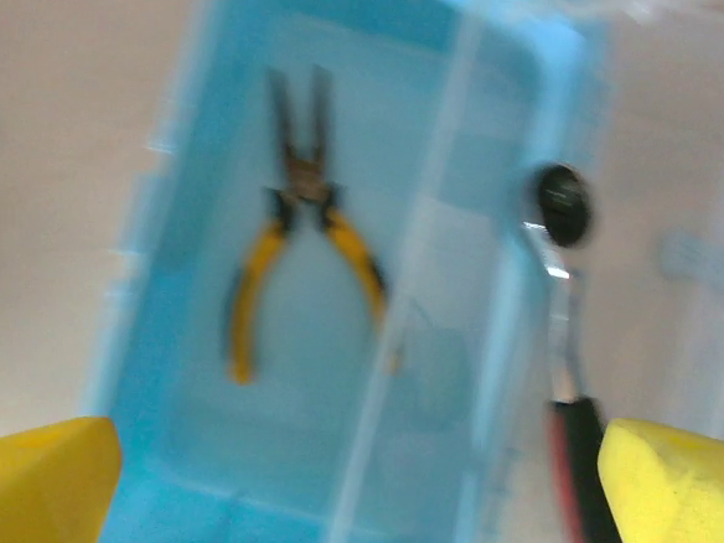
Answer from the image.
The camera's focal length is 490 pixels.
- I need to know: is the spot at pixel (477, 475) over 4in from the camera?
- yes
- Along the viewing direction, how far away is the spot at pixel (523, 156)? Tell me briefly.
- Depth: 10.0in.
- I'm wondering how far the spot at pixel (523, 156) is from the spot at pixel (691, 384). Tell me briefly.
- 5.8in or so.
